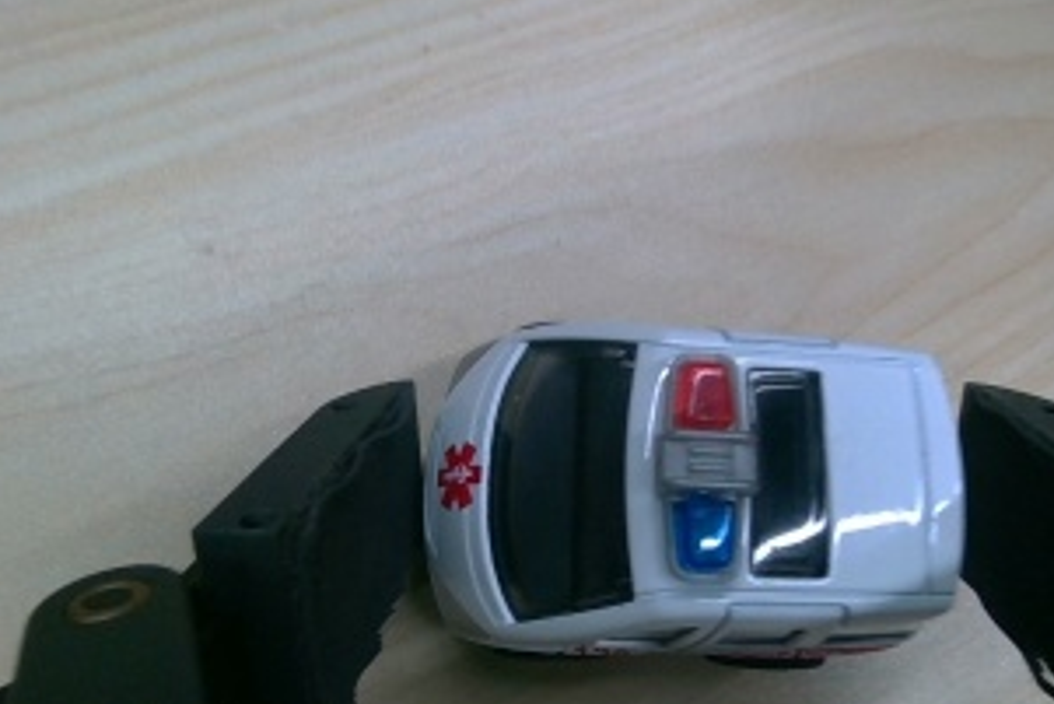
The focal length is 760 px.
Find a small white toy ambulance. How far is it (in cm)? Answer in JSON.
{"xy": [695, 495], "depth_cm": 7.0}
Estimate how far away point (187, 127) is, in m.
0.12
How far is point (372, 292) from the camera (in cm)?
11.4
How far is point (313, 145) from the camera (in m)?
0.12
